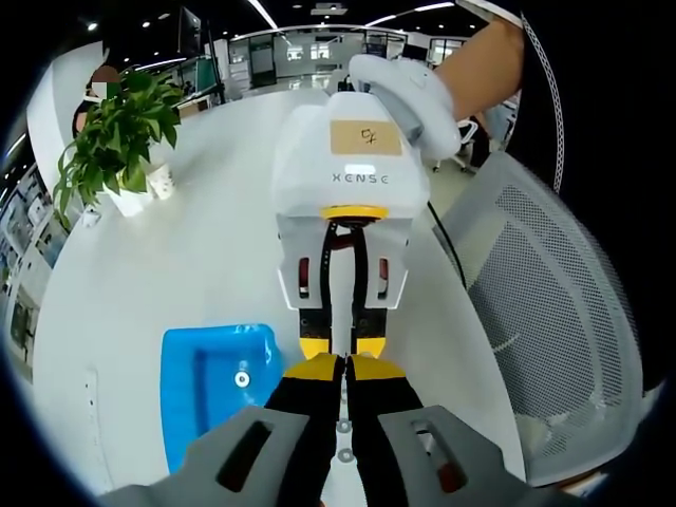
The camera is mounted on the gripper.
range to pixel (210, 116): 88.5cm.
range pixel (189, 260) to pixel (438, 371): 36.1cm.
pixel (438, 371) depth from viewpoint: 19.5cm.
pixel (405, 70) depth (from camera): 6.6cm.
distance between pixel (351, 298) and pixel (467, 305): 14.6cm.
camera proximity pixel (448, 181) vs pixel (351, 298): Pixel (351, 298).
measured depth of pixel (467, 305): 24.2cm.
